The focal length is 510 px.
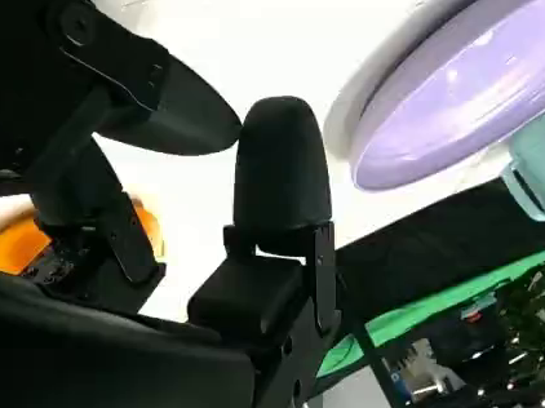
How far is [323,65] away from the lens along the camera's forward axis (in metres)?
0.236

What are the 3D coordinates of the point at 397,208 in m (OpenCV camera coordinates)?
(0.136, 0.005, 0.557)

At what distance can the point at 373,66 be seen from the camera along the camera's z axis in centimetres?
25.9

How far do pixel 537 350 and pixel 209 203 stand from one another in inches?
160.97

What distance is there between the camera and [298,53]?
219 mm

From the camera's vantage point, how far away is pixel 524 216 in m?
0.972

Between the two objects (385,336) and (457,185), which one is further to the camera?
(385,336)

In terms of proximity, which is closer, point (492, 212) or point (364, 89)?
point (364, 89)

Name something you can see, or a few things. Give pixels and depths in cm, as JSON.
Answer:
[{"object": "plate", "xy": [508, 58], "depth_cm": 32.9}]

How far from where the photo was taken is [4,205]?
21.5 centimetres

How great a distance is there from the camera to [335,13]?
0.208m

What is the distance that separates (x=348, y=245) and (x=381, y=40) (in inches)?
26.26

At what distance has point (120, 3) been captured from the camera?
0.154 m

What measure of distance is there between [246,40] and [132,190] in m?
0.097

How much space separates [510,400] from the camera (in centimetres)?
417.8

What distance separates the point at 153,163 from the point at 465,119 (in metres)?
0.245

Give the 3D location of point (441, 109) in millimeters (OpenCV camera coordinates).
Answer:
(113, -64, 346)
